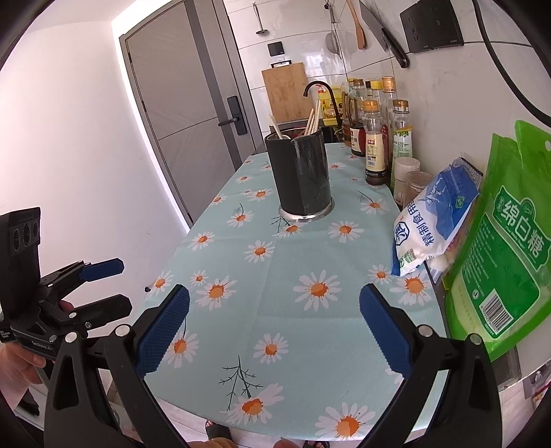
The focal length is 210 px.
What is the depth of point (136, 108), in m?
1.25
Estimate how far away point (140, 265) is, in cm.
139.9
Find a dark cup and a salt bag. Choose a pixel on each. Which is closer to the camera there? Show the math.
Dark cup: at (297, 161), depth ≈ 34.6 cm
Salt bag: at (427, 224), depth ≈ 24.0 cm
Depths: 24.0 < 34.6
Closer: salt bag
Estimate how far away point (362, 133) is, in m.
0.57
